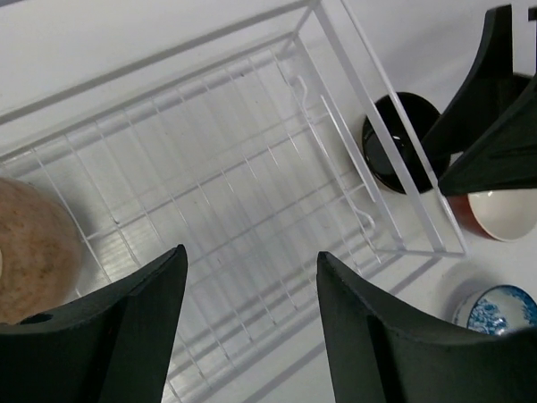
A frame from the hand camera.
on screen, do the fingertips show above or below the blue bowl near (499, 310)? above
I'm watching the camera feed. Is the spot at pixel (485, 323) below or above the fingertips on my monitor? below
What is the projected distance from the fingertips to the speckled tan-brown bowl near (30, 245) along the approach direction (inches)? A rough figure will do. 2
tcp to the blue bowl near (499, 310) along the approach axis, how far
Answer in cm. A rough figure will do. 11
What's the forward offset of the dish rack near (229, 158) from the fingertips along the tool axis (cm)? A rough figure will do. 21
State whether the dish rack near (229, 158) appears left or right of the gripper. left
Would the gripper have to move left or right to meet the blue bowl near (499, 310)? right
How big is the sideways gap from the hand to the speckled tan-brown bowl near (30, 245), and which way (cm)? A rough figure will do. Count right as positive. -15
